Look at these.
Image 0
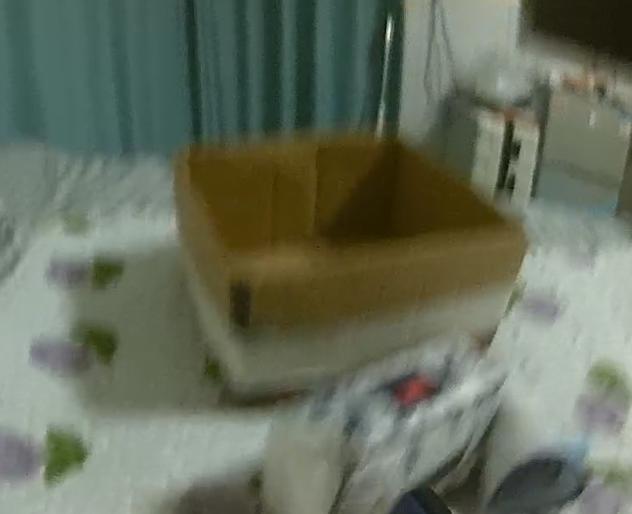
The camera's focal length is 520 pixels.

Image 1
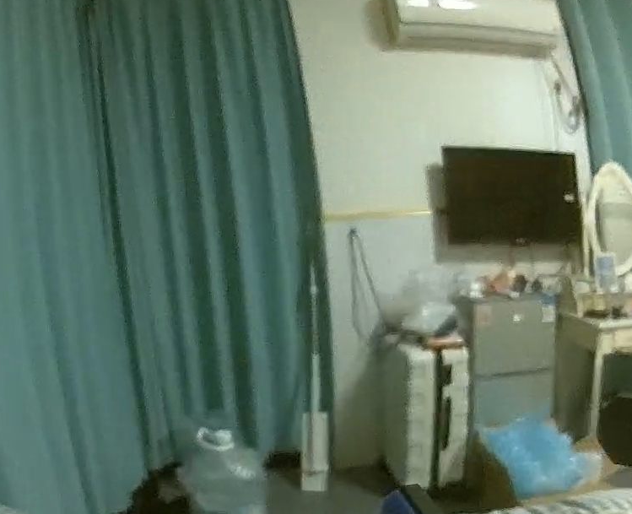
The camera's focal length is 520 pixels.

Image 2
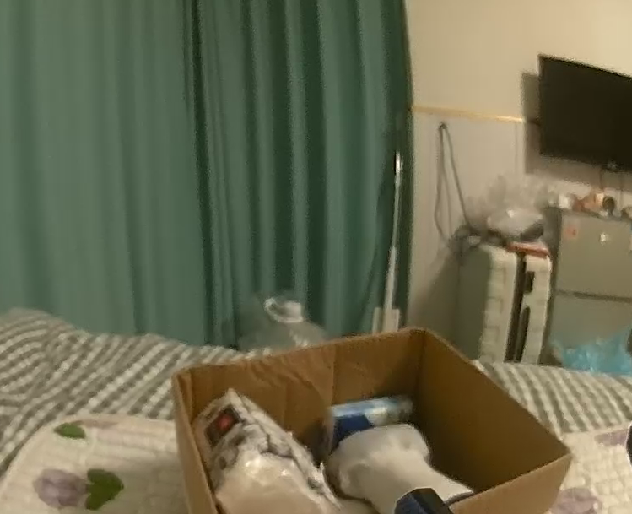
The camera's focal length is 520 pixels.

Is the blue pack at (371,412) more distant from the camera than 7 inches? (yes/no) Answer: yes
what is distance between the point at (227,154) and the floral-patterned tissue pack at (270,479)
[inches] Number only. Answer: 81.1
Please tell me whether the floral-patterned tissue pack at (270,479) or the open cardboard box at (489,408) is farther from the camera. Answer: open cardboard box
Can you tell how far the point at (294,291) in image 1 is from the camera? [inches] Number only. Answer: 91.0
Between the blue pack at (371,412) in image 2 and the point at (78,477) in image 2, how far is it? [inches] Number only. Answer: 9.5
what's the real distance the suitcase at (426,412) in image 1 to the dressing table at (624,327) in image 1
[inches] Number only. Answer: 38.2
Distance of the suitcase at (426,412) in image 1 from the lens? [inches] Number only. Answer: 74.6
